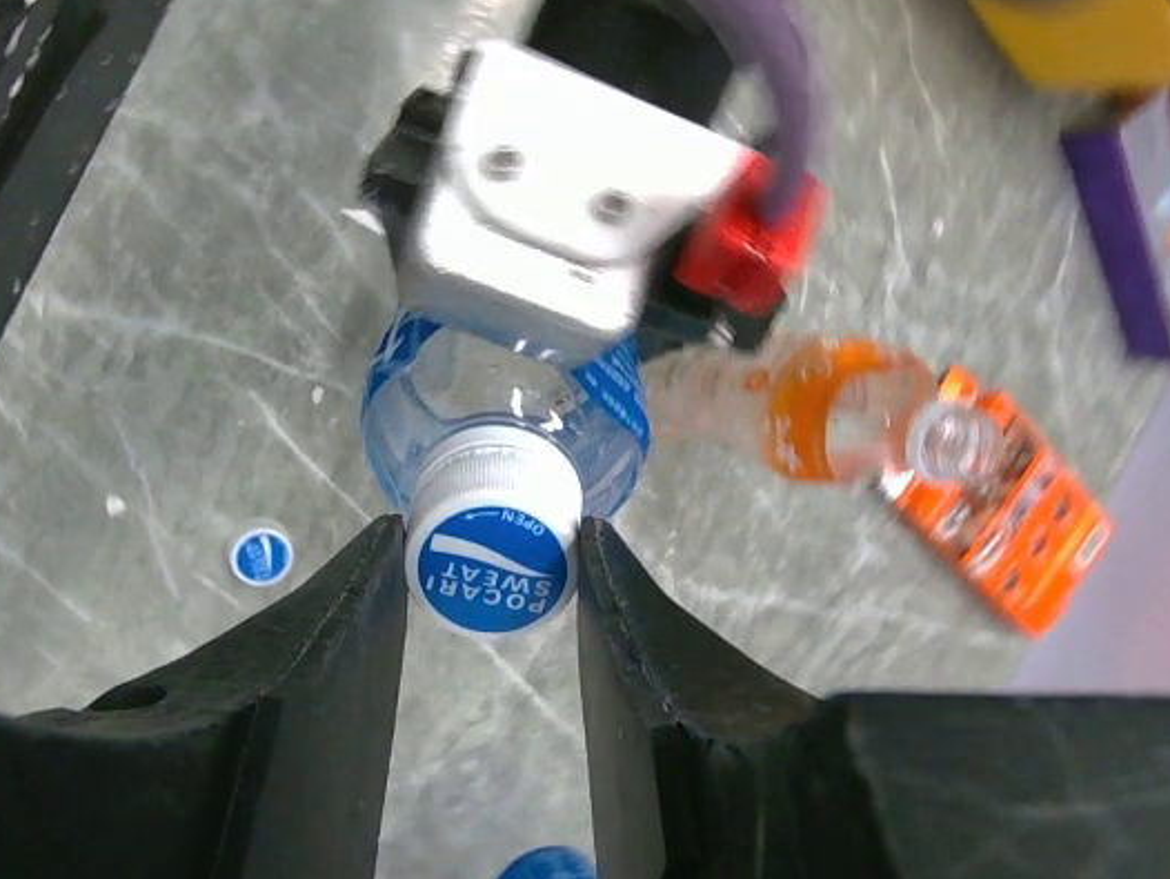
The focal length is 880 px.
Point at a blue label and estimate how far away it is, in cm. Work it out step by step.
Position in the image: (492, 568)
Edge pixels: (419, 570), (566, 570)
Apparent size = 566 − 419 = 147 px
Real size ≈ 2.4 cm
Depth = focal length × real size ÷ apparent size = 880 × 2.4 ÷ 147 = 14.4 cm
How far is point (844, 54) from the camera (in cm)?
49.9
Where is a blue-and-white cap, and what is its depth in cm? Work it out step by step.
Position in the image: (497, 508)
Edge pixels: (494, 426), (494, 633)
Apparent size = 633 − 426 = 207 px
Real size ≈ 3.5 cm
Depth = focal length × real size ÷ apparent size = 880 × 3.5 ÷ 207 = 14.9 cm
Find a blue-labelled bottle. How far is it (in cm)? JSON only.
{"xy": [497, 446], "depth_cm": 14.9}
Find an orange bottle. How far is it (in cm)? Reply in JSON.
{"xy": [839, 412], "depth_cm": 31.9}
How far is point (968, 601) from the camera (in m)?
0.63
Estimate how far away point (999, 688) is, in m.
0.67
